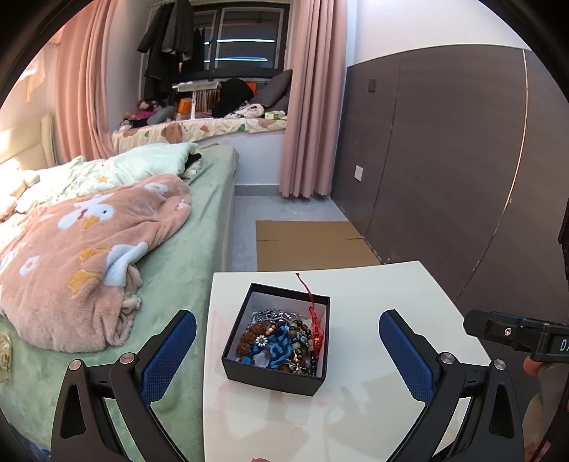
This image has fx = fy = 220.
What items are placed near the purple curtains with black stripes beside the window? The curtains are plain pink without black stripes, and clothing and cushions are piled near them by the window.
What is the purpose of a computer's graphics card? A graphics card processes and renders images for output to a display.
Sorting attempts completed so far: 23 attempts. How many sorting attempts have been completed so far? 23 attempts.
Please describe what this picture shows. The picture shows a gripper with blue pads above an open dark box of assorted trinkets on a white table, with a bed, a window and dark wall panels in the background.
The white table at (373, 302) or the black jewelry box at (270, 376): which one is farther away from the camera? white table
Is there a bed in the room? Yes, there is a bed on the left side of the room.
